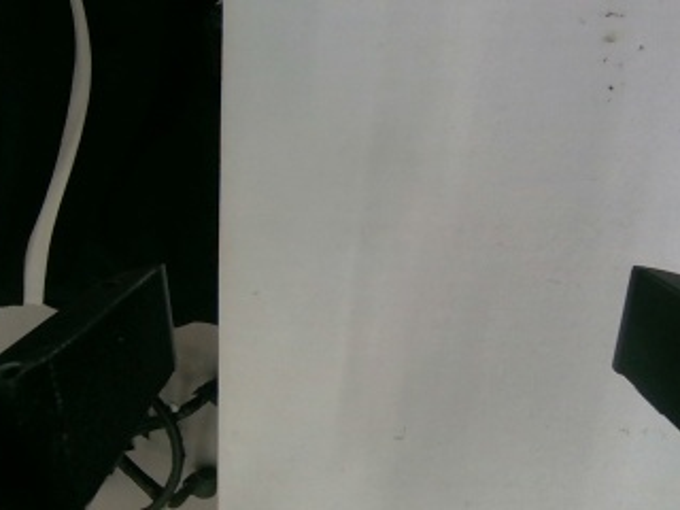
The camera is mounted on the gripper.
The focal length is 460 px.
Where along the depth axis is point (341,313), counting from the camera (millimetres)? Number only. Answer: 240
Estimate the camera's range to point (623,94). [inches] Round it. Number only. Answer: 8
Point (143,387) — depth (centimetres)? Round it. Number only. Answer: 8
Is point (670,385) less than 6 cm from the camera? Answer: nope
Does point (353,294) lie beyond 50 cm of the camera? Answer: nope
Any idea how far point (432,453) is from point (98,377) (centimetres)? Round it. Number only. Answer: 22
